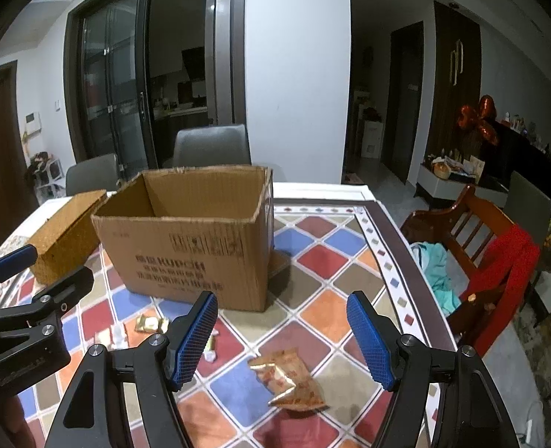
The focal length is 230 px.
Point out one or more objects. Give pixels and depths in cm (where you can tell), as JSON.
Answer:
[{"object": "wooden chair", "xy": [488, 216]}, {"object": "table", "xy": [326, 262], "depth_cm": 37.8}, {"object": "orange-gold snack bag", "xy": [287, 378], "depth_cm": 18.4}, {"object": "open cardboard box", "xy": [190, 244], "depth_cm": 22.9}]

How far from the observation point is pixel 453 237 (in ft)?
1.90

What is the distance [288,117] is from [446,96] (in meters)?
1.78

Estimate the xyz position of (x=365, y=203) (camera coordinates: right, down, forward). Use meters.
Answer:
(0.231, -0.055, 0.556)

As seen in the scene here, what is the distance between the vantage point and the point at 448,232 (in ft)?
1.97

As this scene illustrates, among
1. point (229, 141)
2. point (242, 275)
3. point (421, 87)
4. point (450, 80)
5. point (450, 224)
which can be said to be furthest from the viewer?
point (421, 87)

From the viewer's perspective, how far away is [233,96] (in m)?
1.17

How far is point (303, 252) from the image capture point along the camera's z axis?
1.313 ft

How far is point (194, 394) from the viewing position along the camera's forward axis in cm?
19.4

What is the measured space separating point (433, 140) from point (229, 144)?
2.09m

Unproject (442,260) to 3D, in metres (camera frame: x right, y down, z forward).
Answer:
(0.494, 0.103, 0.539)

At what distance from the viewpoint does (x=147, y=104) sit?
1259 mm

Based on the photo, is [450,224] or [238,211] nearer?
[238,211]

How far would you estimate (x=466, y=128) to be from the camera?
1.61 meters

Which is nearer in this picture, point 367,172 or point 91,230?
point 91,230

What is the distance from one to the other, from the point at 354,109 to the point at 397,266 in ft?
11.65

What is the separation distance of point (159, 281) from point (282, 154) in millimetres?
1216

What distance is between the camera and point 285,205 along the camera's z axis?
546 mm
